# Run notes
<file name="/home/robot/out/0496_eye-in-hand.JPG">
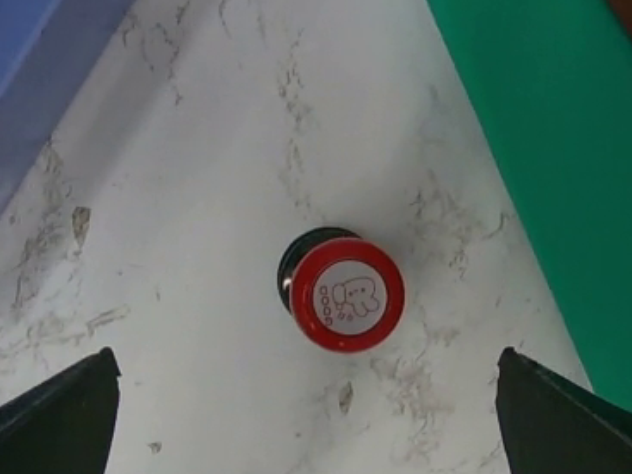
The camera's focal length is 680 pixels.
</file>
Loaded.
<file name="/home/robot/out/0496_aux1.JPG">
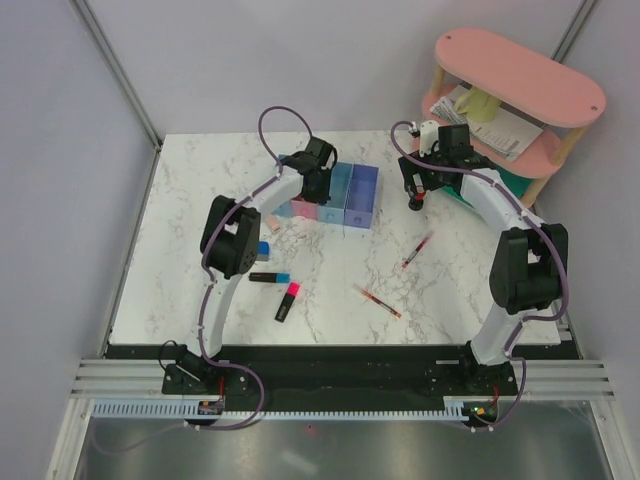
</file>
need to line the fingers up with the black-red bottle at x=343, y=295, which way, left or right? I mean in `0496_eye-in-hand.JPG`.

right

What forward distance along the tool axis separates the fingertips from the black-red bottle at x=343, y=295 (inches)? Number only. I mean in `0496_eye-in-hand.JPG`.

1.8

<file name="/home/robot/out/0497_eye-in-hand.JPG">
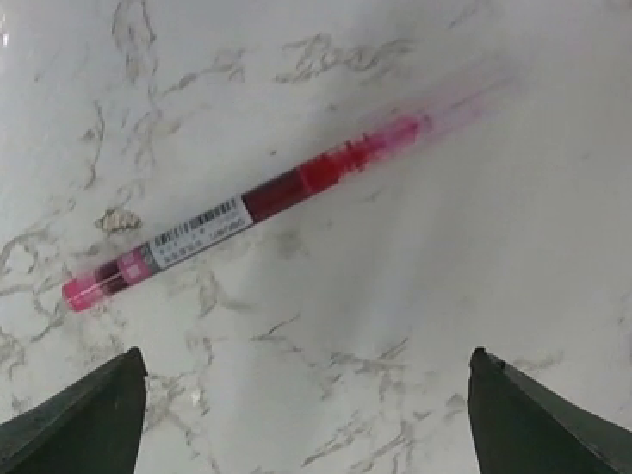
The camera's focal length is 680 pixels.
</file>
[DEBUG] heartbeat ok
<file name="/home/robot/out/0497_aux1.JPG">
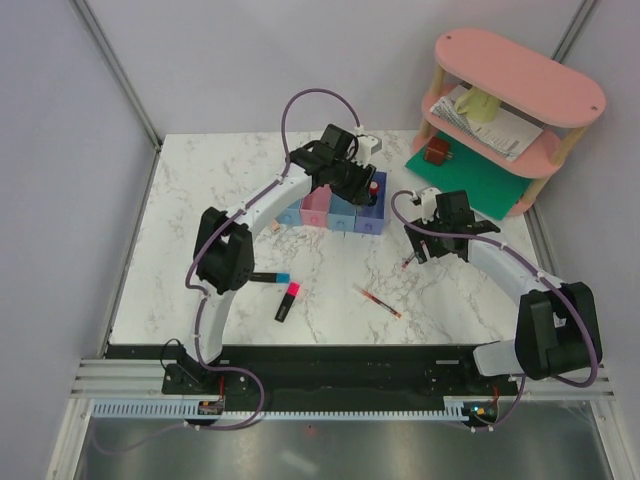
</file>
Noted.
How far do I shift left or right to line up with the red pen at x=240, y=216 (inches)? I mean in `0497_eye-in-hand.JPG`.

left 0.7

